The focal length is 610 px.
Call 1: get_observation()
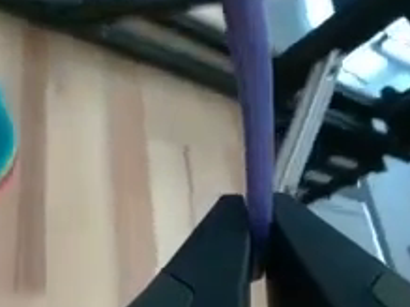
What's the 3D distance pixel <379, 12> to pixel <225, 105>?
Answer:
17.9 cm
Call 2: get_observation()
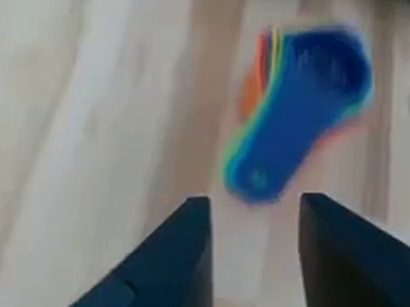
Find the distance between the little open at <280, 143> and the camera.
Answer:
36.1 cm
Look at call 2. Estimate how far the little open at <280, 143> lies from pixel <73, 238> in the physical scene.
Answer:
13.6 cm
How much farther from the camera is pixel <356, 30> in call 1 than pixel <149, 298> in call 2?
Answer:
49.7 cm
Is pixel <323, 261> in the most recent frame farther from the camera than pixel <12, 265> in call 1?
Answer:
no
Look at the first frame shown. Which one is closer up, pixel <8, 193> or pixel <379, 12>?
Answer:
pixel <8, 193>
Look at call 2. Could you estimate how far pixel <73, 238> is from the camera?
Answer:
36.8 cm
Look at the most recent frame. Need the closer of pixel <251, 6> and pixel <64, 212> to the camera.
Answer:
pixel <64, 212>
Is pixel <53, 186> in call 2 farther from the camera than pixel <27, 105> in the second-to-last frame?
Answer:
no
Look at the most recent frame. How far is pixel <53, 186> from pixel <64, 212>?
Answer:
1.8 cm
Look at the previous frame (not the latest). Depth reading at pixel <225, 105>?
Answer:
63.2 cm
